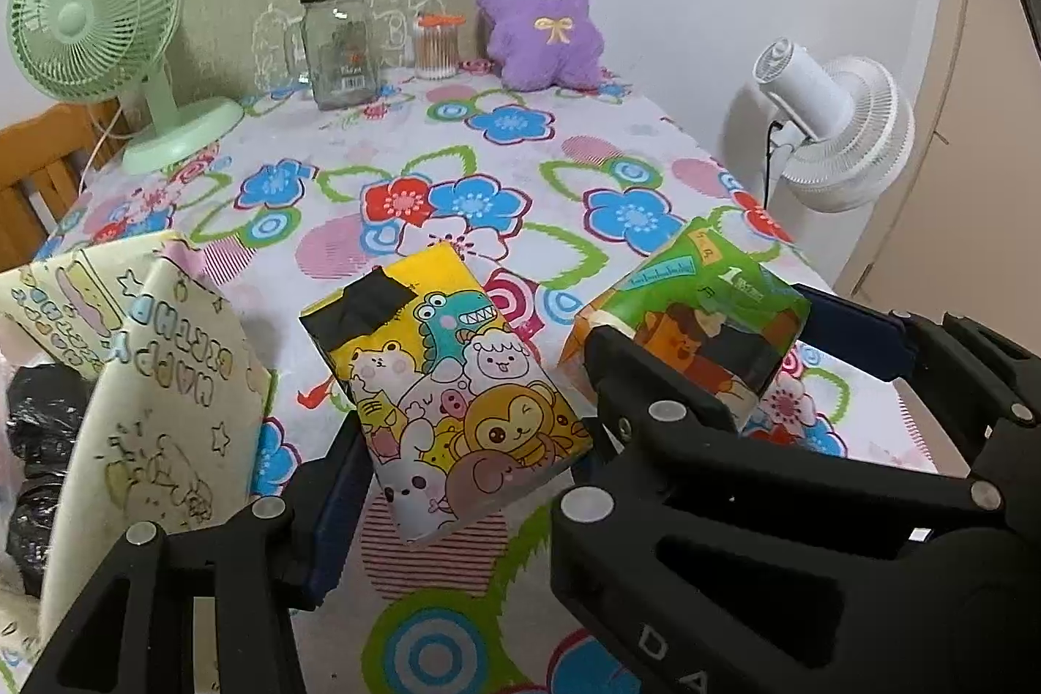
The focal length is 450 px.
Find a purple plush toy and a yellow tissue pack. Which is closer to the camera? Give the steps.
Purple plush toy: pixel (543, 15), depth ≈ 41.9 cm
Yellow tissue pack: pixel (452, 381), depth ≈ 10.7 cm
Comparison: 10.7 < 41.9
Closer to the camera: yellow tissue pack
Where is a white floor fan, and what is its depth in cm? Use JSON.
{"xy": [832, 132], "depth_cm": 47.8}
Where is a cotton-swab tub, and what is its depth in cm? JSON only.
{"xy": [438, 47], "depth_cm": 47.4}
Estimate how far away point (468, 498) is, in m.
0.09
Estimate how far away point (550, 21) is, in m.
0.42
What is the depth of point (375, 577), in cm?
14.6
